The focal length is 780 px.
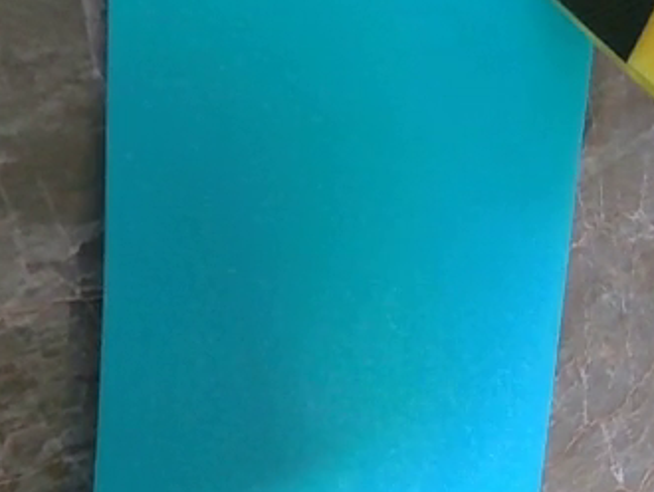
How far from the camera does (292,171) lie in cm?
11.0

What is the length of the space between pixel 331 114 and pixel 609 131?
7.1 centimetres

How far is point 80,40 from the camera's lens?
0.090 metres

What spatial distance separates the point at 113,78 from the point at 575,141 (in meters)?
0.091

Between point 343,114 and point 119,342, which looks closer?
point 119,342

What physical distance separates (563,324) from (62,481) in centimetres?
10.2

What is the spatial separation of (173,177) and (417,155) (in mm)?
43

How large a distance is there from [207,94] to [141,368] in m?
0.036

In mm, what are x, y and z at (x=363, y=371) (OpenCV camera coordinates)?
(6, 20, 120)

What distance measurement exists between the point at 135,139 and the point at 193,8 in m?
0.018

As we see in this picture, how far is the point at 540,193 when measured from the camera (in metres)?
0.144

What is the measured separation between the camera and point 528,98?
0.140 meters

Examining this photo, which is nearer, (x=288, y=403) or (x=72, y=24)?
(x=72, y=24)

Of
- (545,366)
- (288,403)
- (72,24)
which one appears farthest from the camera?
(545,366)

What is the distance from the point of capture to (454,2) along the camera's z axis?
0.128 m

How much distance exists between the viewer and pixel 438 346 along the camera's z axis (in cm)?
13.0

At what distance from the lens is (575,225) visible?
155mm

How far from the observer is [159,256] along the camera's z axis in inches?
3.83

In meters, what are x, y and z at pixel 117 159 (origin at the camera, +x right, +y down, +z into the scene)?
(-0.025, -0.010, 0.093)

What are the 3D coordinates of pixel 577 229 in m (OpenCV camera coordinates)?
(0.048, -0.003, 0.155)

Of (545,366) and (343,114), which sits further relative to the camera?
(545,366)

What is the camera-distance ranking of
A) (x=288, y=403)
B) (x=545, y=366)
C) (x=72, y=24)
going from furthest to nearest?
(x=545, y=366) → (x=288, y=403) → (x=72, y=24)

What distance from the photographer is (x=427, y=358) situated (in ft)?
0.423
